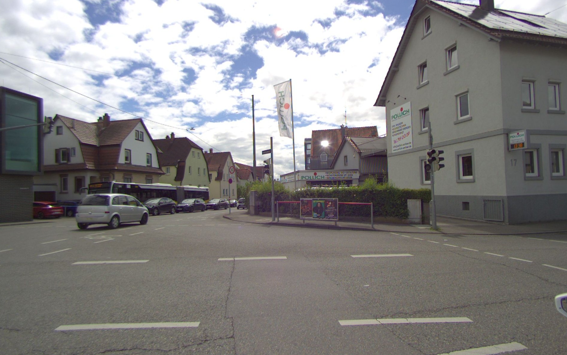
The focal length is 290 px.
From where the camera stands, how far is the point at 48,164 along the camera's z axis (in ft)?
104

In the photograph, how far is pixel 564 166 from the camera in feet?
47.9

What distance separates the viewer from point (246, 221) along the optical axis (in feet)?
48.5

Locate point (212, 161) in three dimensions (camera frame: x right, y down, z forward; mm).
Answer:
(-15030, -3166, 62269)

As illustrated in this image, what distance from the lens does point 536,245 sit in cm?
780

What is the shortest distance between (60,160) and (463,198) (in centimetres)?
3724

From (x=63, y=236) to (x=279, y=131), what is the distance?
18.3 meters

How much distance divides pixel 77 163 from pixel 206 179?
23935 mm

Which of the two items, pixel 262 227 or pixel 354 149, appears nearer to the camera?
pixel 262 227

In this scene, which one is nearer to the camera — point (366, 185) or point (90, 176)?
point (366, 185)

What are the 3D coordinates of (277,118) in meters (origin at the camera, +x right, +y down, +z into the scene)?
(-0.54, -4.89, 25.66)

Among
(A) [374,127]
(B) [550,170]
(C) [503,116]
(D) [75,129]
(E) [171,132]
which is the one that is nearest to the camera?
(C) [503,116]

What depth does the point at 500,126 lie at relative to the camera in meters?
13.6

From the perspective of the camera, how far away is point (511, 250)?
7171mm

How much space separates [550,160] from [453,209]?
16.7ft

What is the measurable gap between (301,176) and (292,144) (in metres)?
2.86

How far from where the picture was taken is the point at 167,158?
46.6m

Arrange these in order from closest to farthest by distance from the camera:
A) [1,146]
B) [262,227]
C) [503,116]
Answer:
1. [262,227]
2. [503,116]
3. [1,146]

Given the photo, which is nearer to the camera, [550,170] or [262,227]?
[262,227]

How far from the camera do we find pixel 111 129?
34.9m

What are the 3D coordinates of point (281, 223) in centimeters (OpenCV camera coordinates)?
(-11, 208, 1377)

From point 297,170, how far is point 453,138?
12534 millimetres

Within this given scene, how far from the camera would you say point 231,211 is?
22.2m
